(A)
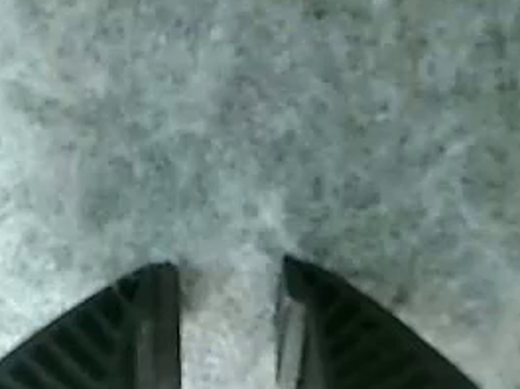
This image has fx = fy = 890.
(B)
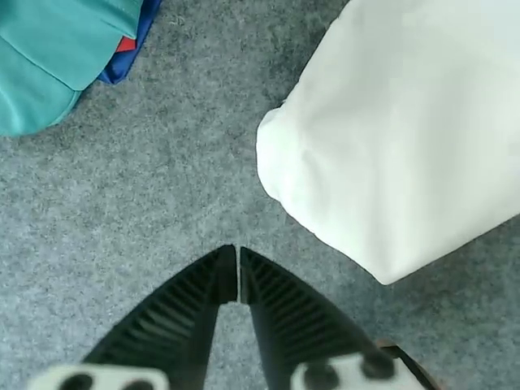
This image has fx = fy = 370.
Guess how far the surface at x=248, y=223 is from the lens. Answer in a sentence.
The surface at x=248, y=223 sits 8.5 inches from the camera.

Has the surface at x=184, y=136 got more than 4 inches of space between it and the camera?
yep

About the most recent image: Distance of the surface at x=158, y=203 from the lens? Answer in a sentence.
The surface at x=158, y=203 sits 8.3 inches from the camera.

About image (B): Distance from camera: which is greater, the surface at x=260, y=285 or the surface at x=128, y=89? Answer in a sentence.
Comparing the surface at x=260, y=285 with the surface at x=128, y=89, the object at greater depth is the surface at x=128, y=89.

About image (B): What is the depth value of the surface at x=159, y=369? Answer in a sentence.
Measured from the camera, the surface at x=159, y=369 is 3.1 inches away.

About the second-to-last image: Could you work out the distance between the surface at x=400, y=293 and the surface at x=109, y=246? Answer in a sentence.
The surface at x=109, y=246 lies at a distance from the surface at x=400, y=293 of about 1.9 inches.

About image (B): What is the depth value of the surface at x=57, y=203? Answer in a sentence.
In camera coordinates, the surface at x=57, y=203 has a depth of 8.7 inches.

